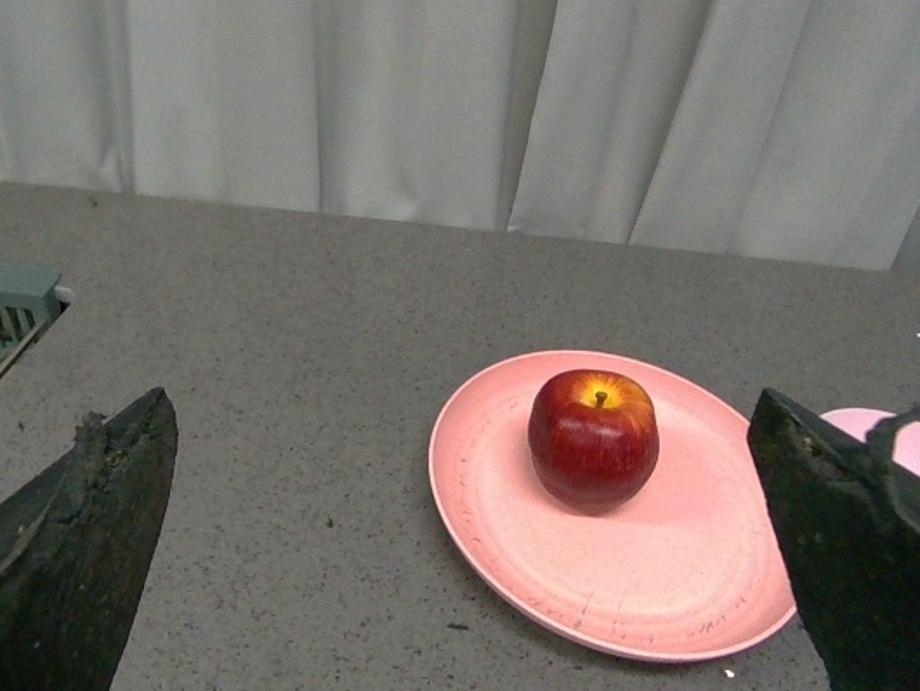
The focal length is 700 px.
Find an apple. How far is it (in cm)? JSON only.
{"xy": [592, 421], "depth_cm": 39.6}
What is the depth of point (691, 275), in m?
0.690
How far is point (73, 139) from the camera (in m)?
0.759
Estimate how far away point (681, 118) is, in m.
0.655
